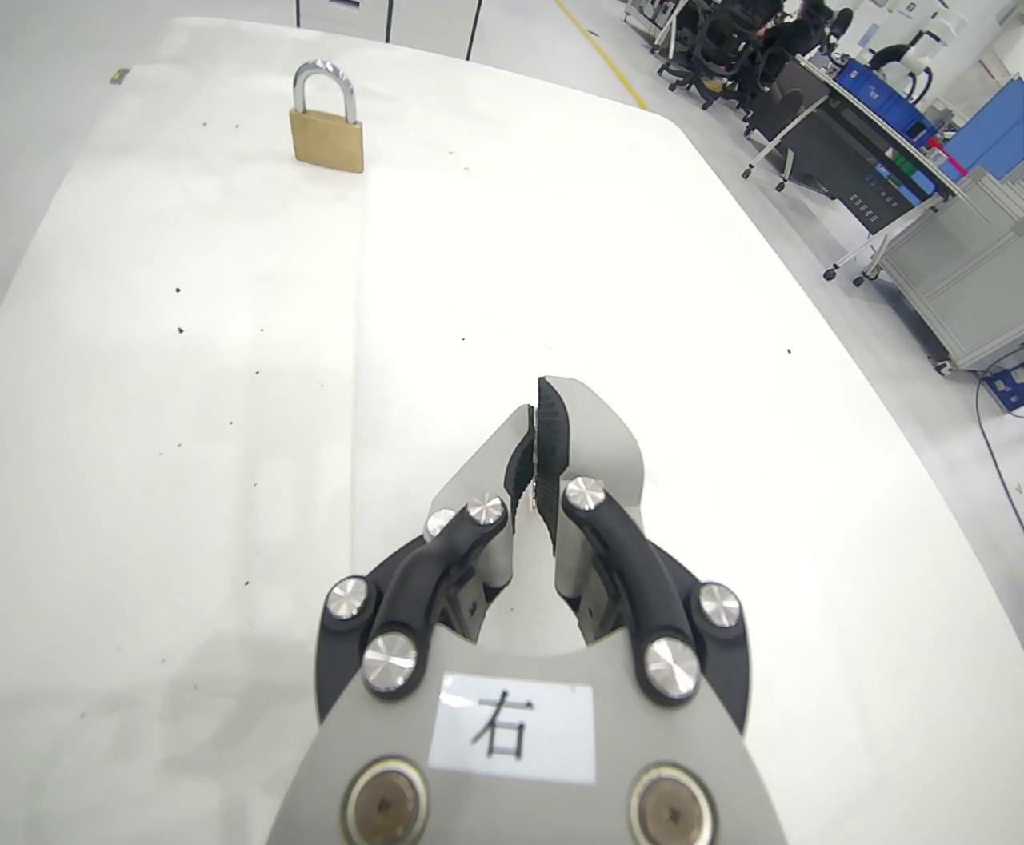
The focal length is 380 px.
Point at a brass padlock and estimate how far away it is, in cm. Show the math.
Pixel: (325, 139)
Edges: (322, 60), (328, 167)
Span in the image = sqrt((328 - 322)^2 + (167 - 60)^2) = 107 px
True span: about 6.5 cm
Depth = focal length * true span / span in the image = 380 * 6.5 / 107 = 23.1 cm
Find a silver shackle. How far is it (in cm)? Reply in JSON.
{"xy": [318, 66], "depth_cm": 21.5}
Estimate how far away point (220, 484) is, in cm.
15.2
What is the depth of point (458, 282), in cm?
24.6
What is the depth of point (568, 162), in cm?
37.1
